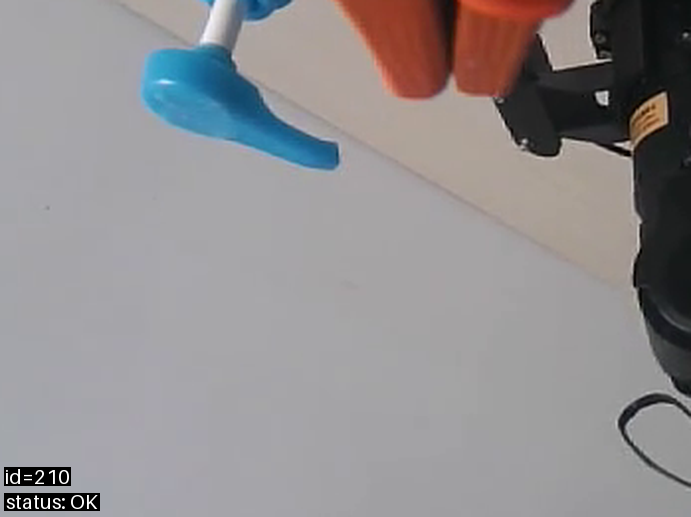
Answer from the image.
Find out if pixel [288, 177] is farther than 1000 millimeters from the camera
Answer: No
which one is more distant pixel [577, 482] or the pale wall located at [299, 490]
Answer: pixel [577, 482]
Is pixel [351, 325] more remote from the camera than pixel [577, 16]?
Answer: Yes
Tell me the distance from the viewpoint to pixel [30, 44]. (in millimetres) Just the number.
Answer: 683
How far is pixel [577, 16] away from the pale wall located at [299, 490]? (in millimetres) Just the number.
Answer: 369
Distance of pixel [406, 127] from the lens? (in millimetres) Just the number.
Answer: 765
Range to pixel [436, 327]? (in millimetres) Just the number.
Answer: 791
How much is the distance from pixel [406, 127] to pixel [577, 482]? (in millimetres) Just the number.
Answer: 335
